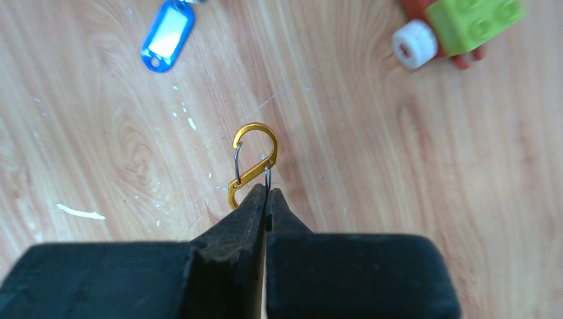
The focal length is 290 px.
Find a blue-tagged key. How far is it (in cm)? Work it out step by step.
Location: (174, 20)
Endpoints: (151, 27), (183, 44)
Size in the image = √((183 - 151)² + (44 - 27)²) = 36 px
Physical size ≈ 2.2 cm
Depth = focal length · physical size / size in the image = 290 · 2.2 / 36 = 17.7 cm
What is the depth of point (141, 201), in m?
0.208
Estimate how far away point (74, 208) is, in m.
0.207
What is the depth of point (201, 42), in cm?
18.8
